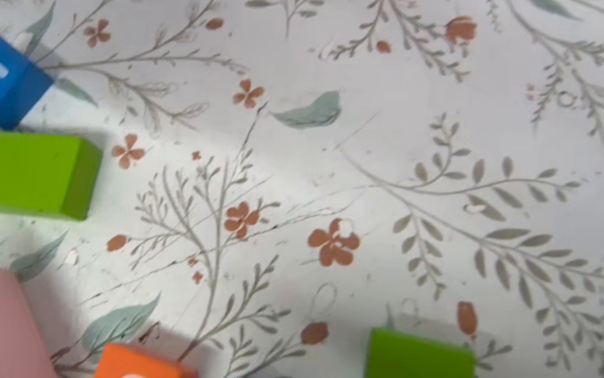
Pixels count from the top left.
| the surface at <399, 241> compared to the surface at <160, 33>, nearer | The surface at <399, 241> |
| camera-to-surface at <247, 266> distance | 16.4cm |
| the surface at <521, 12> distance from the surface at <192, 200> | 14.7cm |
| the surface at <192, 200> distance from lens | 17.6cm |
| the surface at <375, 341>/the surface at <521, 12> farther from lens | The surface at <521, 12> |
